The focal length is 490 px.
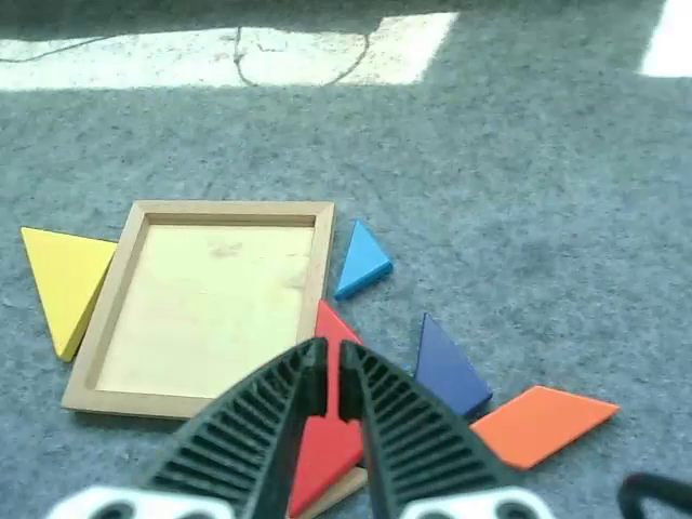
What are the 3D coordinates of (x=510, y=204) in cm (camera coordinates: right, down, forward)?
(8.3, -3.0, 26.7)

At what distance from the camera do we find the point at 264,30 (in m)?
0.36

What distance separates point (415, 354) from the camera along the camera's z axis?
0.23 metres

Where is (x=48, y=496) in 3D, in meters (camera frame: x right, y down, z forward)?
(-0.142, 0.108, 0.221)

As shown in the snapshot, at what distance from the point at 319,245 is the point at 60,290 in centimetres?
14.1

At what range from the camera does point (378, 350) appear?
0.23 meters

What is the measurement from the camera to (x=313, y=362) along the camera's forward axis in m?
0.11

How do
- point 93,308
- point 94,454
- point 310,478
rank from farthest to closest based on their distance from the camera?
point 93,308 > point 94,454 > point 310,478

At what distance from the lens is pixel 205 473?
0.08m

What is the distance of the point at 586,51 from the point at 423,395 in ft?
0.99

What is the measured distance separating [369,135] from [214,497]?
25.4cm

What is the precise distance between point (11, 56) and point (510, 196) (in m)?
0.40

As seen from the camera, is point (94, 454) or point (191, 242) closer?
point (94, 454)

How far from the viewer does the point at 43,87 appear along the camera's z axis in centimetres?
36.2

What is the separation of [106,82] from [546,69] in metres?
0.30

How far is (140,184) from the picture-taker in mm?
303

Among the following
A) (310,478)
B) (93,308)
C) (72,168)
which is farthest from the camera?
(72,168)

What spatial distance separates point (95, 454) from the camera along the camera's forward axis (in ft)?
0.75

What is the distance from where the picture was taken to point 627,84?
30.0 centimetres

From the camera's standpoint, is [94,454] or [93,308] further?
[93,308]

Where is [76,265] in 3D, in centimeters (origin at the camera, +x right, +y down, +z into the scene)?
(-15.6, 0.3, 26.9)

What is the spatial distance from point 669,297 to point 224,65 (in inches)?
12.23
